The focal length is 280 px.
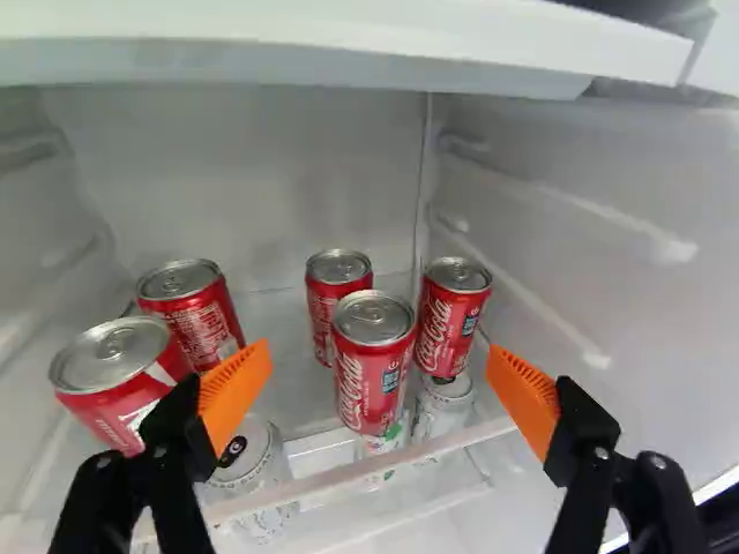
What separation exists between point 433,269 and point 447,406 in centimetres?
13.9

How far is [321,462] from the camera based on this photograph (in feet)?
1.256

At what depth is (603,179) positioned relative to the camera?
172 mm

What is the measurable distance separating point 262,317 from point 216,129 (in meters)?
0.247

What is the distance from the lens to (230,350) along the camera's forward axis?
0.233 meters

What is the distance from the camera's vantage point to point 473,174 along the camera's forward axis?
0.291 metres

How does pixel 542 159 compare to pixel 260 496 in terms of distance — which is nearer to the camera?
pixel 260 496

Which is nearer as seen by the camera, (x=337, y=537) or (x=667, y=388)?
(x=667, y=388)

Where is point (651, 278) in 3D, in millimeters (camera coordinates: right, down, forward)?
(155, -6, 155)

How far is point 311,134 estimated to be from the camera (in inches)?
13.12

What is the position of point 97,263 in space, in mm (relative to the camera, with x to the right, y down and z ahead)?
(-291, -26, 278)

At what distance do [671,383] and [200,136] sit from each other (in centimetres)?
45.6

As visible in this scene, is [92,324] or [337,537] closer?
[92,324]

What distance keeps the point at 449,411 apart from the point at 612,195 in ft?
0.725

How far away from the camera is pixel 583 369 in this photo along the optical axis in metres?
0.203

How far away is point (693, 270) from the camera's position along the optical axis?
136mm

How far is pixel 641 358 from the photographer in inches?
6.53
